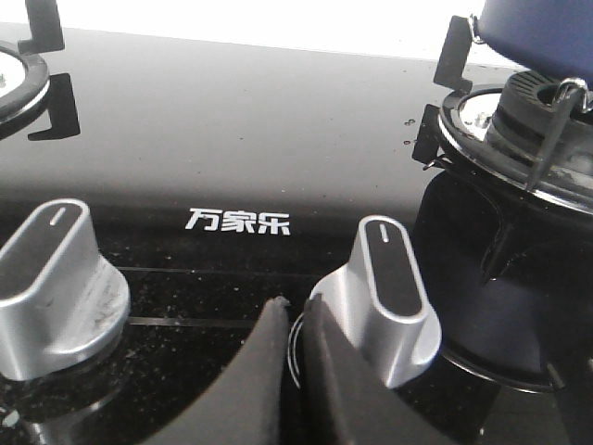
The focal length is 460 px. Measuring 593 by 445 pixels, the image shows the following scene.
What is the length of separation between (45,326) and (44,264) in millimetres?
15

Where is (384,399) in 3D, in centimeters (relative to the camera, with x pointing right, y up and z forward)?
(1.3, -2.8, 6.7)

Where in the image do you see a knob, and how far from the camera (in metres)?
[390, 296], 0.114 metres

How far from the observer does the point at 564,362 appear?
156mm

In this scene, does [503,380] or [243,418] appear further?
[503,380]

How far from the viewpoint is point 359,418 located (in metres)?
0.062

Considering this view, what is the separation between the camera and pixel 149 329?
0.152m

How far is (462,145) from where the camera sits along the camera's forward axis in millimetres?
262

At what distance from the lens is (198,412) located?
0.209 ft

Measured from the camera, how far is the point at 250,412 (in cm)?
6.4

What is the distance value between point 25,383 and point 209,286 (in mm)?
64

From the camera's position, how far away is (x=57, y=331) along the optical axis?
11.4 cm

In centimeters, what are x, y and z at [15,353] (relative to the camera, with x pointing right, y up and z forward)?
(-6.6, -3.5, 10.7)

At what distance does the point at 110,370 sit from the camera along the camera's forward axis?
13.7 centimetres

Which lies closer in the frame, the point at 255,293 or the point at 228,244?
the point at 255,293

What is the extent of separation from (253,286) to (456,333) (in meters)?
0.076

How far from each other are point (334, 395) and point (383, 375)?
0.056 m
